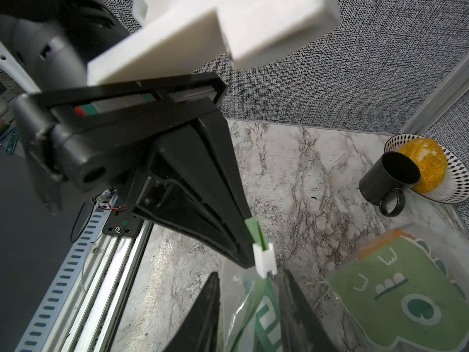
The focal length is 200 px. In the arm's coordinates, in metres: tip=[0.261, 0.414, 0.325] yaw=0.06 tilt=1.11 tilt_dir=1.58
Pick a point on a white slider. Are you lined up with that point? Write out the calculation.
White slider: at (264, 256)
Where the gripper would land if lowered vertically: (235, 316)
Error right in the picture ≈ 0.006 m
Error up in the picture ≈ 0.010 m
Picture right, in the arm's axes = (cos(yaw), sin(yaw)) = (cos(0.06), sin(0.06)) = (0.998, 0.060)
Picture up, in the arm's axes = (-sin(yaw), cos(yaw)) = (-0.060, 0.998)
Move = error right × picture right + error up × picture up = 0.006 × (0.998, 0.060) + 0.010 × (-0.060, 0.998) = (0.005, 0.010) m
Goal = tip + move = (0.261, 0.414) + (0.005, 0.010) = (0.266, 0.424) m
Length of the move = √(0.005² + 0.010²) = 0.011 m
Lined up (within 0.02 m)? 0.011 < 0.02, so yes
